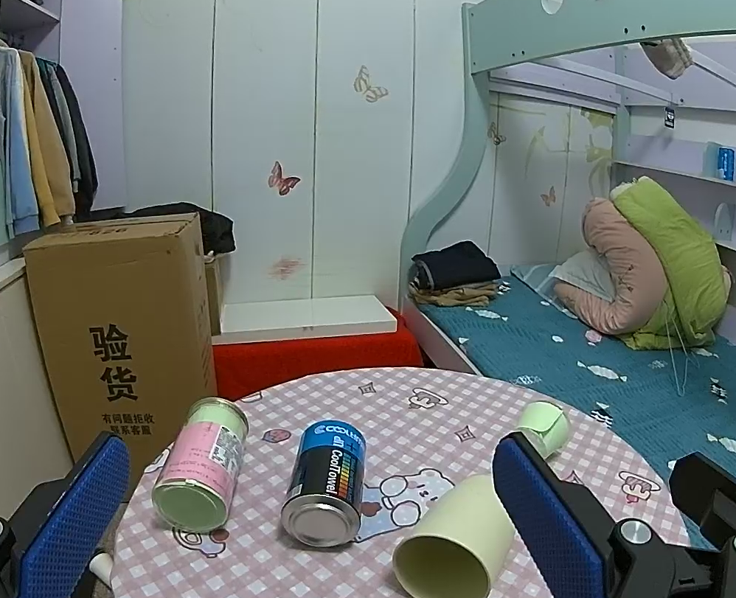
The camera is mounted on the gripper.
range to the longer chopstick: Longer chopstick not visible
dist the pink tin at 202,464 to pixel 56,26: 1.7 m
